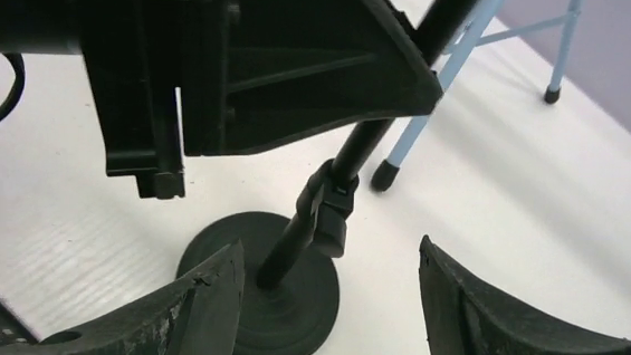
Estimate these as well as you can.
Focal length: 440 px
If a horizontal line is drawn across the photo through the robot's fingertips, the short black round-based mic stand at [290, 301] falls below it.
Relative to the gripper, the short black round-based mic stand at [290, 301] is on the left.
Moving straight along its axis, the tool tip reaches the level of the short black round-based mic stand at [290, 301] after 2.3 inches.
